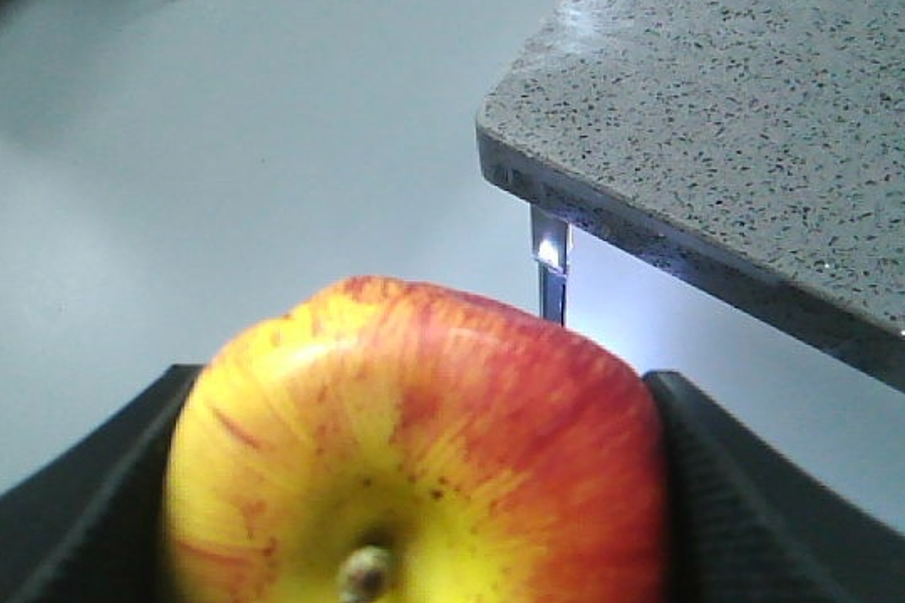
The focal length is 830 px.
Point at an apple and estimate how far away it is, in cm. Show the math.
Location: (409, 466)
Endpoints: (168, 463), (662, 463)
Size in pixels = 662 - 168 = 494 px
Real size ≈ 5.8 cm
Distance from the camera = focal length · real size / size in pixels = 830 · 5.8 / 494 = 9.7 cm
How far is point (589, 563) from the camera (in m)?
0.09
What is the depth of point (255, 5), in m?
1.56
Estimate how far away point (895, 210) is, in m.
0.28
